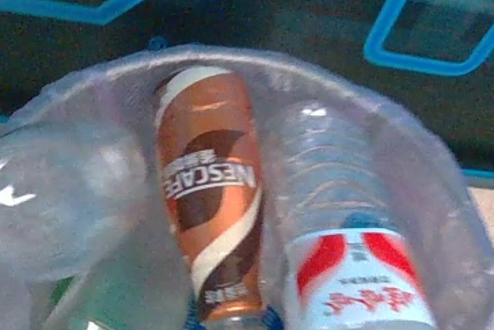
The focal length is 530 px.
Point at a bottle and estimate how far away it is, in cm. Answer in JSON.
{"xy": [205, 126], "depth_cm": 27.6}
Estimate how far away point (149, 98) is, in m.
0.310
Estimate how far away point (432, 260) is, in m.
0.278
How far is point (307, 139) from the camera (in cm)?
28.4
